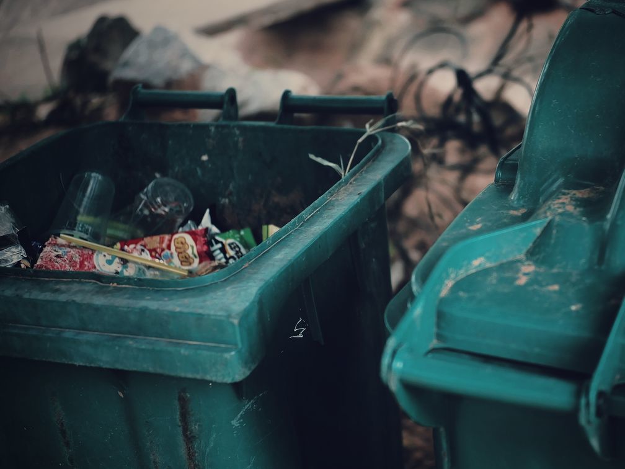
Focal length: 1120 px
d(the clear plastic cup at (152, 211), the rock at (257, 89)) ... 4 feet
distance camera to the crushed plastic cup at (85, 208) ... 6 feet
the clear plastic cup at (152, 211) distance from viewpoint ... 6 feet
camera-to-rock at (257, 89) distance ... 10 feet
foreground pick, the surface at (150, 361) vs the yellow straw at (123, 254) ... the surface at (150, 361)
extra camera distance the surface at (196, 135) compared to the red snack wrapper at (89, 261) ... 1 foot
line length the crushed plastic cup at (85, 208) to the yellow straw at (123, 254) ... 1 foot
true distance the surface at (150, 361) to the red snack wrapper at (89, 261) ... 1 foot
